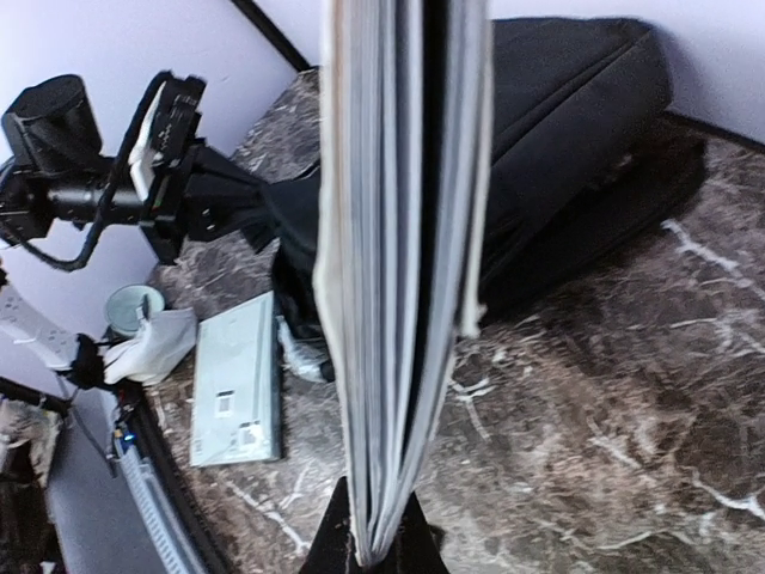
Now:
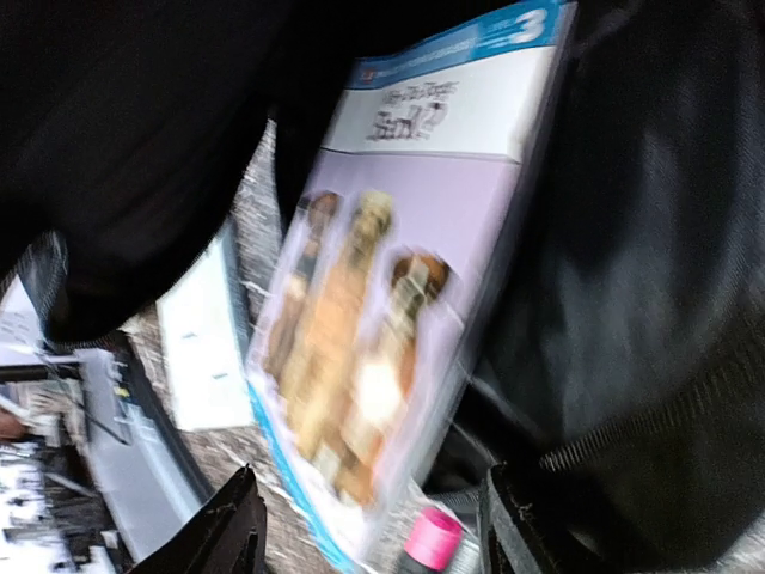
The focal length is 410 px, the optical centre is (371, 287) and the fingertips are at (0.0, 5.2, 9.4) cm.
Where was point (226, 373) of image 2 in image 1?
[256, 421]
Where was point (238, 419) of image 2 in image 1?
[258, 457]
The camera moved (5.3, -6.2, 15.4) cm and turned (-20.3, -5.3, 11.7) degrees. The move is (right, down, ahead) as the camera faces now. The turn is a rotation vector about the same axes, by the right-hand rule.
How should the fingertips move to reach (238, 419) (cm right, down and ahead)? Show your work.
Match in image 1: (258, 457)
Lens distortion: too large to triangulate
Depth by eye: about 32.1 cm
Right of the camera: about -11.2 cm
Down from the camera: about 11.1 cm
From the fingertips = (right, down, depth) - fingertips = (-11.2, 11.1, 32.1) - (0.0, 5.2, 9.4) = (-11.2, 5.9, 22.7) cm
Between the fingers? no
